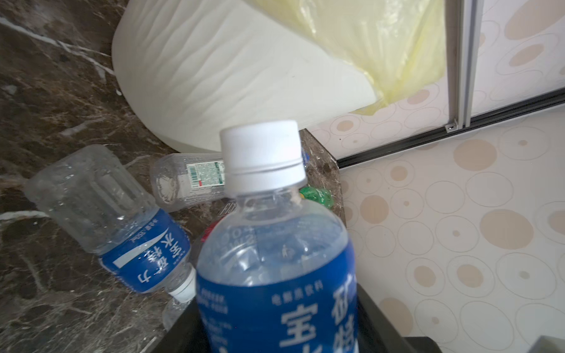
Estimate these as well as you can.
> Give me the direct distance from the spot at pixel 246,64 to the spot at pixel 464,107.
Options: 74 inches | 29 inches | 46 inches
29 inches
> Compute the depth of the spot at pixel 246,64 in camera coordinates.
Options: 7 inches | 4 inches | 2 inches | 3 inches
7 inches
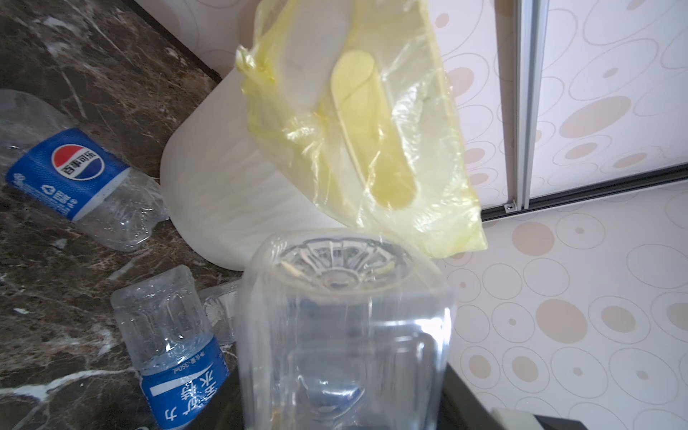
> Give me the direct distance from the spot at pixel 577,406 to the spot at pixel 517,297.
Options: 5 inches | 10 inches | 2 inches
10 inches
> Compute the depth of the spot at pixel 190,311 in camera coordinates.
Options: 6 inches | 9 inches | 3 inches | 4 inches
9 inches
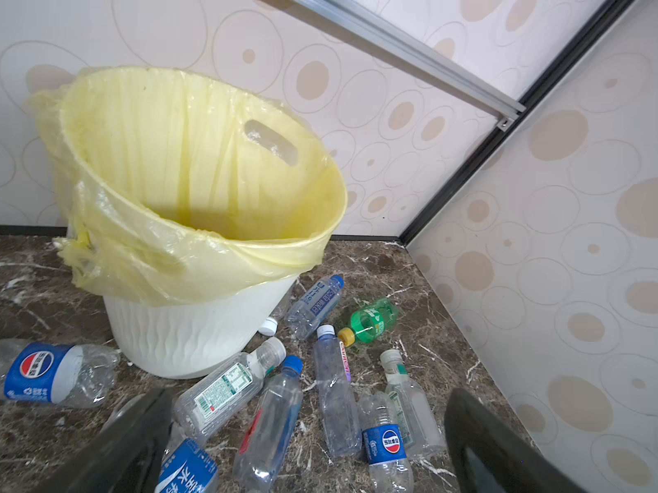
> Give me the direct distance from the spot at pixel 443,356 to the spot at pixel 581,266.
Options: 8 inches | 23 inches | 38 inches | 13 inches
13 inches
> Compute the depth of the spot at pixel 443,356 in camera coordinates.
Options: 16 inches | 10 inches | 6 inches | 26 inches
26 inches
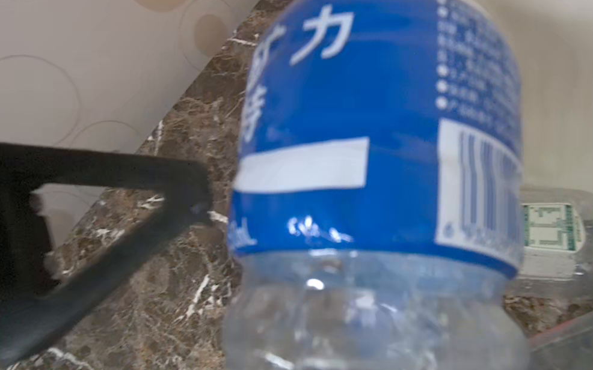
> Give me the direct distance from the spot at pixel 20,323 to the spot at pixel 481,116.
Options: 3 inches | 6 inches | 1 inch
6 inches
> Compute the depth of the spot at pixel 20,323 in camera coordinates.
Options: 3 inches | 5 inches
5 inches
